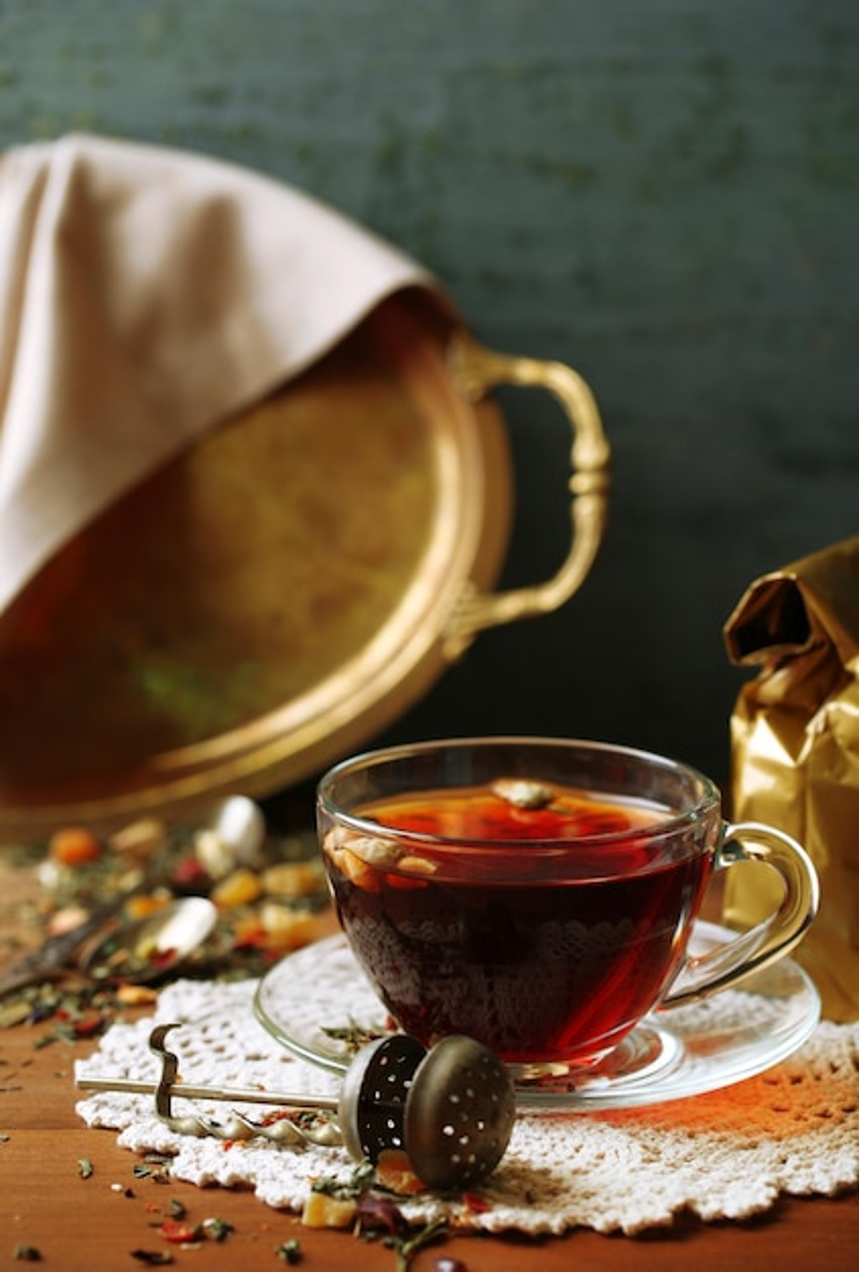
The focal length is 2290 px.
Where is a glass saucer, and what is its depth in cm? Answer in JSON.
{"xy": [620, 1082], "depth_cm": 54.1}
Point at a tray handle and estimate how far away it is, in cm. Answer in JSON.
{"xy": [579, 484], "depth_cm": 82.7}
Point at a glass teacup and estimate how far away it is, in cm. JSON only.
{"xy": [541, 888], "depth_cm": 52.6}
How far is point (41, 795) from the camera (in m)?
0.842
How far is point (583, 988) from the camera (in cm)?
54.0
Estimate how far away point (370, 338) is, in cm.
86.4
